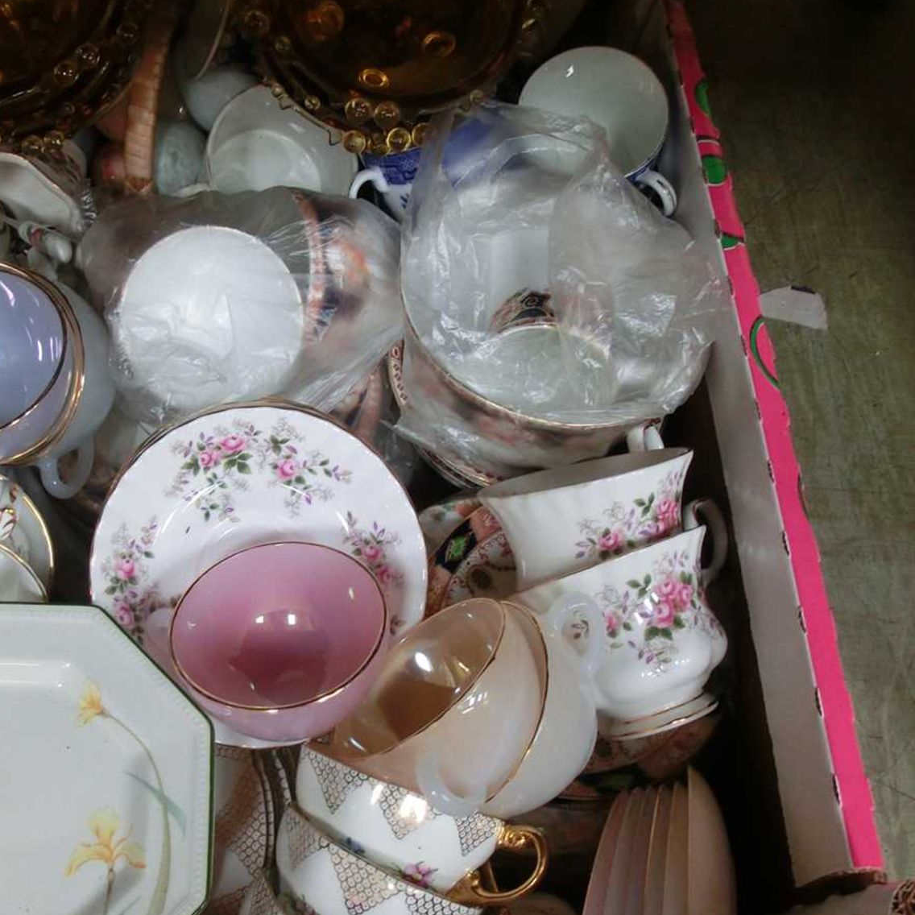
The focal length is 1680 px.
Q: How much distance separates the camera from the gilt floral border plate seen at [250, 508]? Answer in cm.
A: About 79.0 cm
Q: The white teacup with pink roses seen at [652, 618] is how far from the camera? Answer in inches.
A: About 29.3 in
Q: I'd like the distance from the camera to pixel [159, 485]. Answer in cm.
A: About 78.3 cm
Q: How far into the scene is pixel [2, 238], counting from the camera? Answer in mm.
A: About 866 mm
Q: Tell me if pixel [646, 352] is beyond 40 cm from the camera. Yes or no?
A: Yes
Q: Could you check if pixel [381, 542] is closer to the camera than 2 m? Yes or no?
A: Yes
